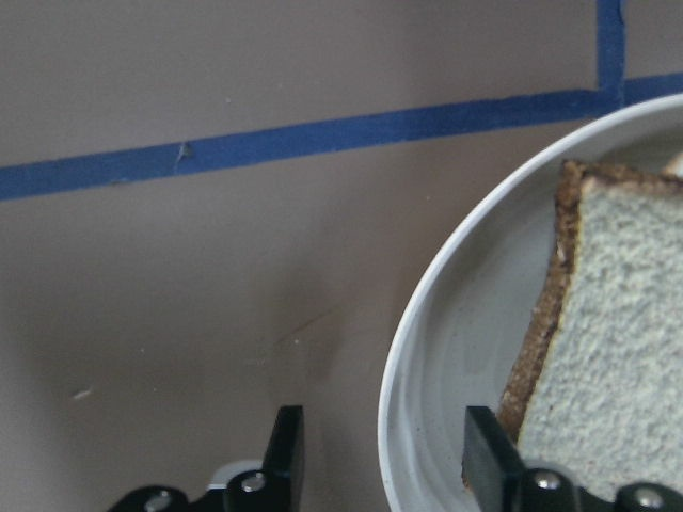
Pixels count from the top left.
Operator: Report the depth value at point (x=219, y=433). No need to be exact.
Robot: around 0.18 meters
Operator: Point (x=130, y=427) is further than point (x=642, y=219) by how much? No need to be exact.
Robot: around 0.05 meters
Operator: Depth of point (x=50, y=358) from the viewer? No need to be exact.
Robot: around 0.17 meters
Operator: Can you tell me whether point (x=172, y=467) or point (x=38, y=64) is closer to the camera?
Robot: point (x=38, y=64)
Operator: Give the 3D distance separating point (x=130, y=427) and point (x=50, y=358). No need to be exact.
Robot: around 0.04 meters
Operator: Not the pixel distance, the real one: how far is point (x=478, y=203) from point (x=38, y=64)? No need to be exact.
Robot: around 0.14 meters
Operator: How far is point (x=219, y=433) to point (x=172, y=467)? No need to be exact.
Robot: around 0.02 meters
